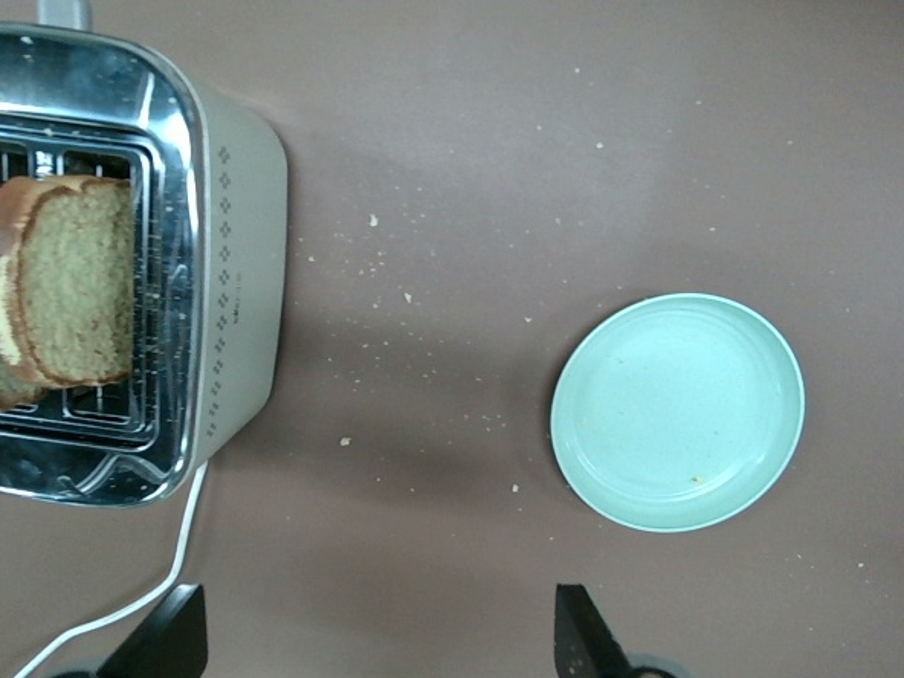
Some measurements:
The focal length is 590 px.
Which half, top or bottom, does the toaster occupy after the frame is given a three-quarter turn anticlockwise? Answer in JSON.
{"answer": "top"}
If I nudge the toaster horizontally to decrease its separation from the gripper, does it move left or right? Answer in JSON.
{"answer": "right"}
Were the photo reflected across its vertical midline, where would the crumb-dotted blue plate at column 678, row 408 end up, left or right? Answer in JSON.
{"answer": "left"}
